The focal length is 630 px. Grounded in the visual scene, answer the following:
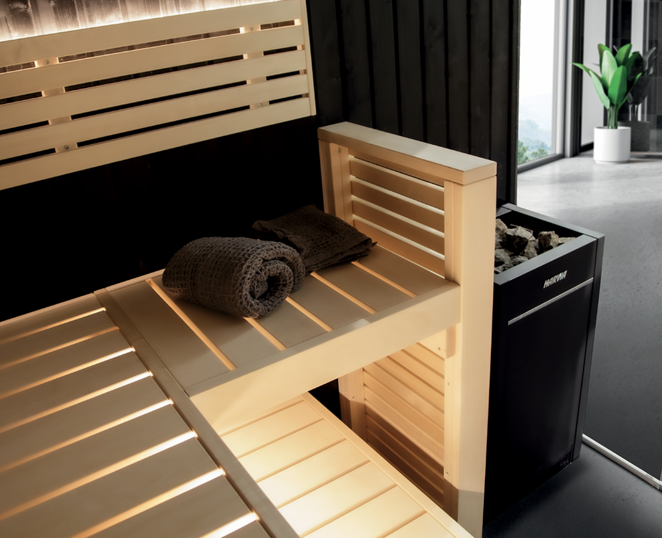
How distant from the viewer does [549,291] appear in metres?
1.63

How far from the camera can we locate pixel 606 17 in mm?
3762

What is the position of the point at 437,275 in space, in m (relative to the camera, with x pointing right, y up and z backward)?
(0.25, -0.01, -1.46)

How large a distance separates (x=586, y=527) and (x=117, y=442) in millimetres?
1377

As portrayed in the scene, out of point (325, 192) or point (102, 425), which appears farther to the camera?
point (325, 192)

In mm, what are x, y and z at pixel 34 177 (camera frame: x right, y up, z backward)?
(-623, 193, -1331)

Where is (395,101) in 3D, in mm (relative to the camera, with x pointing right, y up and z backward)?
(182, 477, -1801)

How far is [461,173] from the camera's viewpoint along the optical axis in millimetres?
1283

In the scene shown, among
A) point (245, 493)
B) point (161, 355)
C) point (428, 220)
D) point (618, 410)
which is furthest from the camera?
point (618, 410)

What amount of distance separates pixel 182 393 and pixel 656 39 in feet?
10.5

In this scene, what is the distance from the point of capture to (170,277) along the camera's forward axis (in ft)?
4.43

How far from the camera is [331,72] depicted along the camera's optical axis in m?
1.67

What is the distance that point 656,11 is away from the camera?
3.18 m

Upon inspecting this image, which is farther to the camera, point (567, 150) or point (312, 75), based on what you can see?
point (567, 150)

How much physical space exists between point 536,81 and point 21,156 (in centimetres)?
341

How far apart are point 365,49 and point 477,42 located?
431mm

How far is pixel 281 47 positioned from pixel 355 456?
105cm

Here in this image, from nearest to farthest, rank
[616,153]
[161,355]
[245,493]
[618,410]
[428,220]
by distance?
[245,493] < [161,355] < [428,220] < [618,410] < [616,153]

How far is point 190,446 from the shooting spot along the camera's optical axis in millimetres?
991

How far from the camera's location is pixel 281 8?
151cm

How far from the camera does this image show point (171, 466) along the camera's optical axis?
0.96 m

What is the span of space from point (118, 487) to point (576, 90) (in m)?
4.05

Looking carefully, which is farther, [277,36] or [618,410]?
[618,410]
